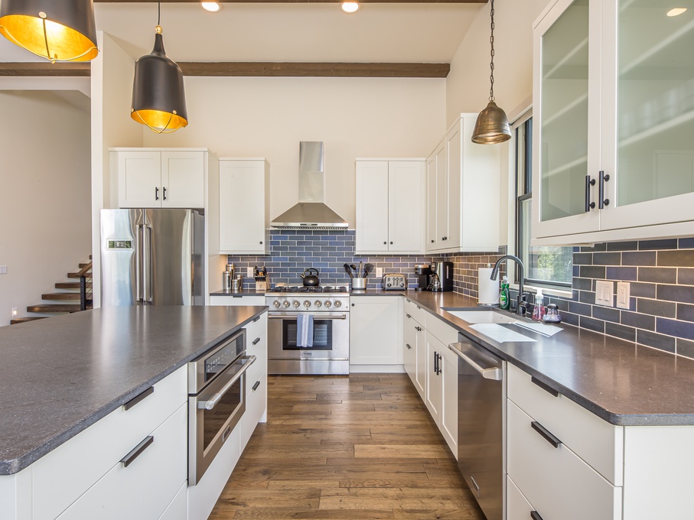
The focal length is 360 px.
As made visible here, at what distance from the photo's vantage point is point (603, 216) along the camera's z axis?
133 cm

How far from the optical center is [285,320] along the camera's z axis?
3779 mm

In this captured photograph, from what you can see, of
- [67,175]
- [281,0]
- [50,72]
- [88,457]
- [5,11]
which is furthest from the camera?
[67,175]

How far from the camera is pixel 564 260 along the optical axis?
2.20 m

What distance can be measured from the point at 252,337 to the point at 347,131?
3063 mm

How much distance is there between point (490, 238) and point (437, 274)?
1.31m

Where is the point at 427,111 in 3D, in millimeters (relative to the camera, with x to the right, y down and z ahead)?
(990, -1843, 4426)

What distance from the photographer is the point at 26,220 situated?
517 cm

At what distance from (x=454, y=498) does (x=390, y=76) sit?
4.22m

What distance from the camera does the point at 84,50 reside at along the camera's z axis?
1.58 metres

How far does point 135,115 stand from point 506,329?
2383mm

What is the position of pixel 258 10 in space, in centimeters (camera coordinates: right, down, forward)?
(-83, -231, 327)

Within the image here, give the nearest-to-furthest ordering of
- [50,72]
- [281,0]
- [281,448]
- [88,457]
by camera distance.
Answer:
[88,457]
[281,448]
[281,0]
[50,72]

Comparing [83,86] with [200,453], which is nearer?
[200,453]

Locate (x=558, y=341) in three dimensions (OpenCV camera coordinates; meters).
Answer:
(0.94, 0.36, 1.60)

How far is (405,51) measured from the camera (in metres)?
3.96

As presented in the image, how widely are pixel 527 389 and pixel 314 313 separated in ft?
8.87

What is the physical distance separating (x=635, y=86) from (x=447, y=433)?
2.00m

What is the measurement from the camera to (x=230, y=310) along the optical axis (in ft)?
7.65

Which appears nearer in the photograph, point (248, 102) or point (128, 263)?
point (128, 263)

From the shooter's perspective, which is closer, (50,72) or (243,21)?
(243,21)

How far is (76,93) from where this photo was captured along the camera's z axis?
17.7 feet

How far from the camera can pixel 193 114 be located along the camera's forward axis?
14.4 feet
